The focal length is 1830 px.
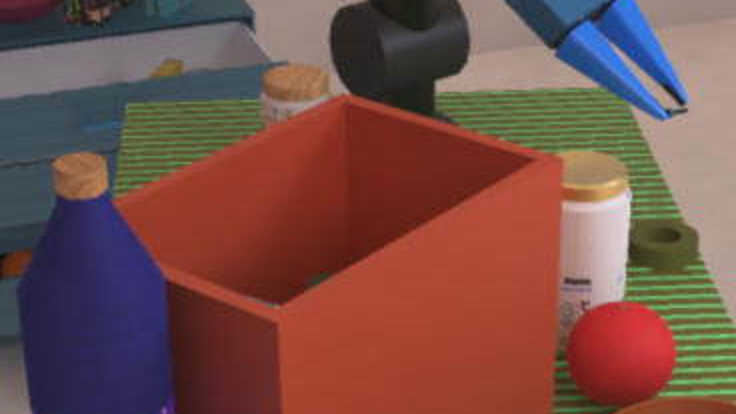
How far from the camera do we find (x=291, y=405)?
1.098 m

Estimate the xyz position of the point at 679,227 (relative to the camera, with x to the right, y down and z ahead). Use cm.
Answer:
(27.7, 1.8, 163.1)

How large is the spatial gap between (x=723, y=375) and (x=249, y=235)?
1.305 ft

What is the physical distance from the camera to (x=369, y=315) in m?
1.138

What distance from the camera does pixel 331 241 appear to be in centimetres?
140.6

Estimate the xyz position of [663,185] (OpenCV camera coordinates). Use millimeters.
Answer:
(283, -21, 1757)

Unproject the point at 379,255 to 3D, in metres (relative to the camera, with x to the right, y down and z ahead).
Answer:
(0.007, 0.030, 1.144)

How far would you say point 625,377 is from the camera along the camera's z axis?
135.1 cm

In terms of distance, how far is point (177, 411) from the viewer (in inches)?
45.61

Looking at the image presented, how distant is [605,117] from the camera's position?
1.910 meters

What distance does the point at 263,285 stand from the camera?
1354 millimetres

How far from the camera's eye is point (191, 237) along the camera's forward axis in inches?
50.19

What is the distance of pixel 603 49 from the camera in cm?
145.8
